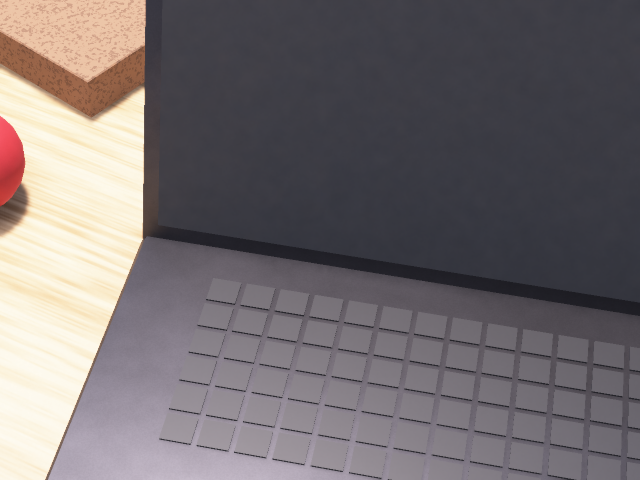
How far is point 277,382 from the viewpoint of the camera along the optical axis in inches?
26.67

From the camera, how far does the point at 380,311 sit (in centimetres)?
71.6

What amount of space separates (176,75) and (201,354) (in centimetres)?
14.7

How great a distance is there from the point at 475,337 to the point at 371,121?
128 millimetres

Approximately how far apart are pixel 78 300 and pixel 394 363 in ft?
0.589

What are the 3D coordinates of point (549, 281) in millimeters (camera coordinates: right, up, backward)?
(125, -23, -719)

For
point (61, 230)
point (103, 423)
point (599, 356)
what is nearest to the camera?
point (103, 423)

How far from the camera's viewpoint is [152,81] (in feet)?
2.295

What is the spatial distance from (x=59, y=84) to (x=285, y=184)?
0.205 metres

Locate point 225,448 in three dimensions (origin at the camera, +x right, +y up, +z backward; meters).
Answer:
(-0.046, -0.102, -0.647)

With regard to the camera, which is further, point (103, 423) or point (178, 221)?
point (178, 221)

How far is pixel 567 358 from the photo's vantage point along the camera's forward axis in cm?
69.6

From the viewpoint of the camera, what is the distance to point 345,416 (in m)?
0.664

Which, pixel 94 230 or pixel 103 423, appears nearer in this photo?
pixel 103 423

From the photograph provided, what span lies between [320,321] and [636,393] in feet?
0.555

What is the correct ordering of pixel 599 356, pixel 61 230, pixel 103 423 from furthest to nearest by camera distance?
pixel 61 230 → pixel 599 356 → pixel 103 423

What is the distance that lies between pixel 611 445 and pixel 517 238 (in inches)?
4.79

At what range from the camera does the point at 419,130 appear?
2.253 ft

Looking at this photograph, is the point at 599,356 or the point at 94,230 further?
the point at 94,230

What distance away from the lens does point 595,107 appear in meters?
0.664

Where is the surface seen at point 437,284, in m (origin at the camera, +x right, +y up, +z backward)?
(0.065, -0.025, -0.732)

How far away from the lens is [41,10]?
869 millimetres

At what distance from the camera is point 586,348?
2.303ft
